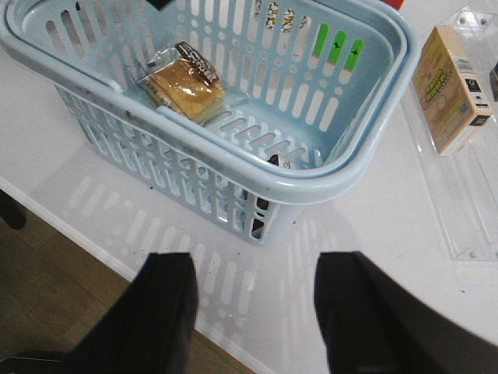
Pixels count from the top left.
Question: For my lab report, what is the width of the tan box near 454,101? Tell me briefly.
Answer: It's about 3.4in across.

Question: For the log: distance between the basket near 320,69 and the tan box near 454,101? Tell me briefly.
Answer: Around 7.2in, point to point.

Question: Looking at this photo, what's the depth of the tan box near 454,101? Tell me briefly.
Answer: 18.4in, roughly.

